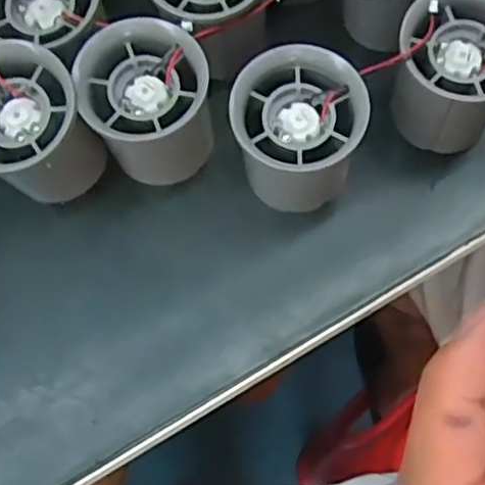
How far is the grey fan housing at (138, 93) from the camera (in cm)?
29.1
